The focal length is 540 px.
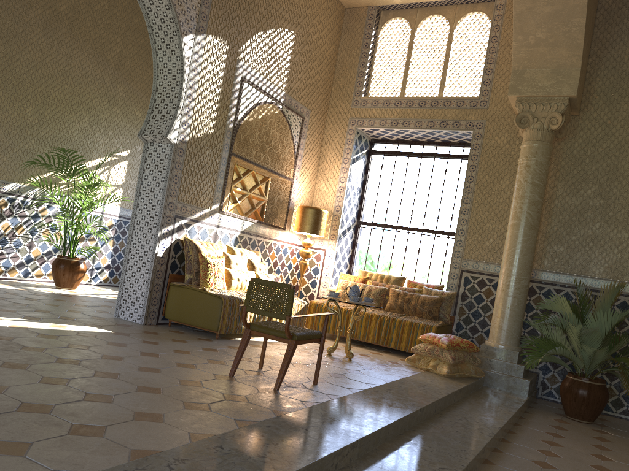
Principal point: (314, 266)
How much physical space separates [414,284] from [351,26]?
666cm

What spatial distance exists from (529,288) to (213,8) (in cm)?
804

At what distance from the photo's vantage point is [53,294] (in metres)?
11.2

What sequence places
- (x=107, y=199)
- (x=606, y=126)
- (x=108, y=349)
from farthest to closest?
(x=107, y=199), (x=606, y=126), (x=108, y=349)

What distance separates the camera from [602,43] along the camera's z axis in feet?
35.4

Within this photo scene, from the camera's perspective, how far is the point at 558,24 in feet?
31.7

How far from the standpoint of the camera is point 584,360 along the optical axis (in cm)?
893

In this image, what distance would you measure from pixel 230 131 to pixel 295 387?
579cm

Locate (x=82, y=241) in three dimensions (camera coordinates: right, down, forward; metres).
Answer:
(-5.92, -0.62, 13.84)

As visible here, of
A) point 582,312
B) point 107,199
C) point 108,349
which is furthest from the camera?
point 107,199

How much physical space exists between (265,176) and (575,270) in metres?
6.72

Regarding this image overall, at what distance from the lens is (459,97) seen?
12012 mm

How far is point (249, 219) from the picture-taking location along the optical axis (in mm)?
11315

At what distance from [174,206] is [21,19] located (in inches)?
245

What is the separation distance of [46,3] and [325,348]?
32.3ft

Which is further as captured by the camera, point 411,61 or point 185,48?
point 411,61

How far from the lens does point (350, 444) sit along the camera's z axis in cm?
468

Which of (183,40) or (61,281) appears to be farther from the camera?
(61,281)

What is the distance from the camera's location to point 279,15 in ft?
36.9

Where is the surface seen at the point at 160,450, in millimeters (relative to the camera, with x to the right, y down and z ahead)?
(-1078, 1291, 3796)

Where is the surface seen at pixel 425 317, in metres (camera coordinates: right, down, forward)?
(2.29, 1.08, 11.22)

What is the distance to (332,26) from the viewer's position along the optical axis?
13129 mm

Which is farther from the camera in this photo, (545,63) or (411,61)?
(411,61)
